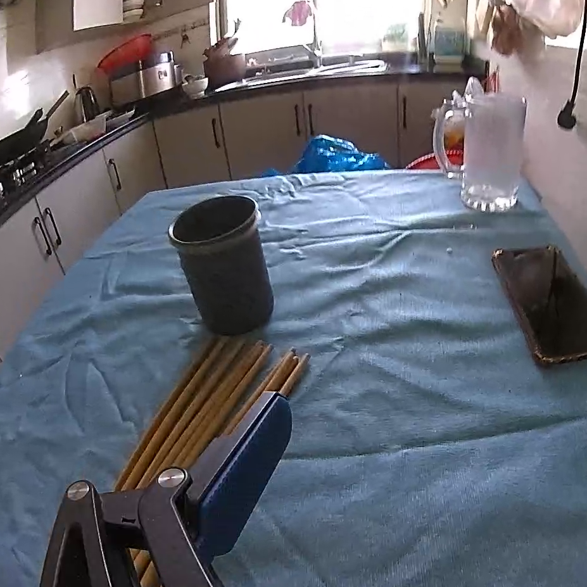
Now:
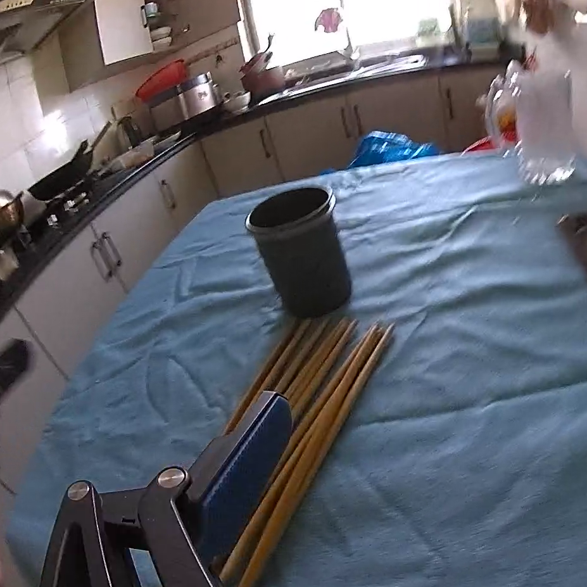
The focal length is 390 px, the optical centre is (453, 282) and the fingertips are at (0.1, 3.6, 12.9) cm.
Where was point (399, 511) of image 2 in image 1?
[303, 556]
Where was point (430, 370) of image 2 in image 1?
[342, 407]
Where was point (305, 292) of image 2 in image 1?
[223, 309]
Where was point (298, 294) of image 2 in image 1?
[216, 310]
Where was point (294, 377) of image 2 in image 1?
[206, 400]
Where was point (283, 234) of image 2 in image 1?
[203, 249]
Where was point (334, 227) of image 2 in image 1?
[259, 242]
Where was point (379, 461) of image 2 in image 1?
[284, 501]
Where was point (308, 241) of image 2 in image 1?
[229, 257]
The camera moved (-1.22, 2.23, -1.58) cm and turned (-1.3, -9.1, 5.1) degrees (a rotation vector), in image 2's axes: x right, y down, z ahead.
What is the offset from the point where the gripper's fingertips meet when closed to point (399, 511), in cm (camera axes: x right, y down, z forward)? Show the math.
In image 1: (303, 556)
Lens distortion: too large to triangulate
Depth by eye ≈ 19.8 cm
Right of the camera ≈ -3.1 cm
Down from the camera ≈ 13.4 cm
From the fingertips = (right, down, depth) - fingertips = (-3.1, 13.4, 19.8) - (0.1, 3.6, 12.9) = (-3.2, 9.8, 6.9) cm
Would the fingertips close on that exact spot? no
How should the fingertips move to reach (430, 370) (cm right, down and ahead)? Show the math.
In image 1: (342, 407)
Lens distortion: too large to triangulate
Depth by eye ≈ 28.7 cm
Right of the camera = (x - centre x) × depth / focal length = (430 - 453) × 28.7 / 390 = -1.7 cm
Down from the camera = (y - centre y) × depth / focal length = (370 - 282) × 28.7 / 390 = 6.5 cm
From the fingertips = (right, down, depth) - fingertips = (-1.7, 6.5, 28.7) - (0.1, 3.6, 12.9) = (-1.8, 2.9, 15.8) cm
Would the fingertips close on that exact spot? no
